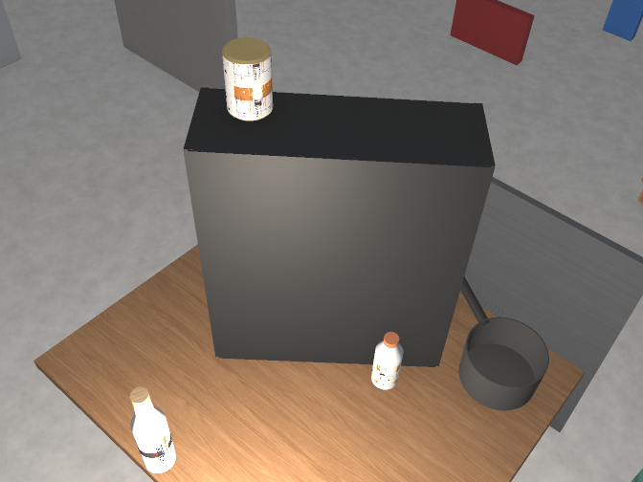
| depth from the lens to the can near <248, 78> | 1.02 metres |
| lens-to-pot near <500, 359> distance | 1.45 metres |
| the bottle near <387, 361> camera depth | 1.32 metres |
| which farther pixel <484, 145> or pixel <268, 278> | pixel <268, 278> |
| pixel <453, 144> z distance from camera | 1.06 metres |
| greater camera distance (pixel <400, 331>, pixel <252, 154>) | pixel <400, 331> |
